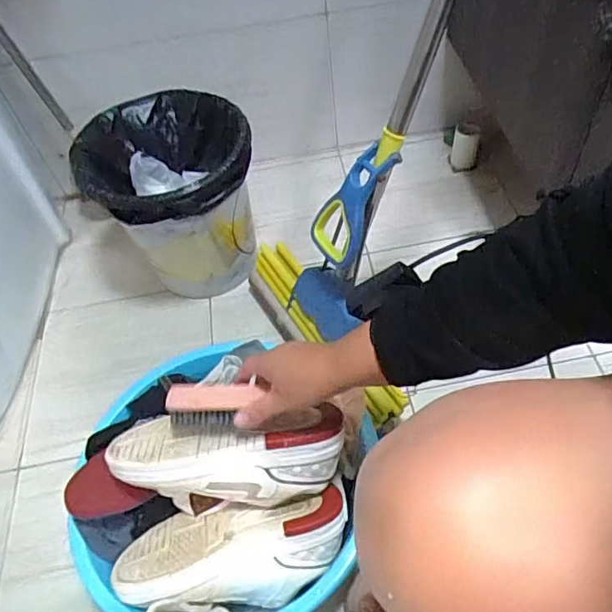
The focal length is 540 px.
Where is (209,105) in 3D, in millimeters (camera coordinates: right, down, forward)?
(-151, -317, 883)

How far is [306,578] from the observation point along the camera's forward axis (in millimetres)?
587

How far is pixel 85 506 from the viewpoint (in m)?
0.596

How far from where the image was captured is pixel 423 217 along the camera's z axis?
3.290ft

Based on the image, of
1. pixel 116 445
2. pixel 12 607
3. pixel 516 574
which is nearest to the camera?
pixel 516 574

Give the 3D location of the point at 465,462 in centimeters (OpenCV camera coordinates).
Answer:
(7.9, 7.8, 25.9)

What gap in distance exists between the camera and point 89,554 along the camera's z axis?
601 millimetres

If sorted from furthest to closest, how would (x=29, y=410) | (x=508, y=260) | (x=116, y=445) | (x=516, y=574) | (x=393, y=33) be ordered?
1. (x=393, y=33)
2. (x=29, y=410)
3. (x=116, y=445)
4. (x=508, y=260)
5. (x=516, y=574)

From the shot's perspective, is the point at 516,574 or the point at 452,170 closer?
the point at 516,574

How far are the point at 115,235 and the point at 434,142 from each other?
680mm

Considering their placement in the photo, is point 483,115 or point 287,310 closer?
point 287,310

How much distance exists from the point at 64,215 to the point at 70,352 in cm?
32.4

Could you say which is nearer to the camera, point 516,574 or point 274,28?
point 516,574

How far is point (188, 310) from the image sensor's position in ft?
3.160

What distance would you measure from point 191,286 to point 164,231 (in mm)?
141

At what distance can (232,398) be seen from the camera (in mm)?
560

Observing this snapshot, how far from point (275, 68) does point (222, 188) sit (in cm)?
46.2

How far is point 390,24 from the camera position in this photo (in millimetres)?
993

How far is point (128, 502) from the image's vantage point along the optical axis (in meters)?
0.602

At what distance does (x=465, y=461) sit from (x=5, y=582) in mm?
721

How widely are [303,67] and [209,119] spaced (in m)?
0.314

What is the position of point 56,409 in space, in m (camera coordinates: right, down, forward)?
(-0.399, 0.167, 0.883)

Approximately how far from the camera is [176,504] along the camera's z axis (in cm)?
62.0
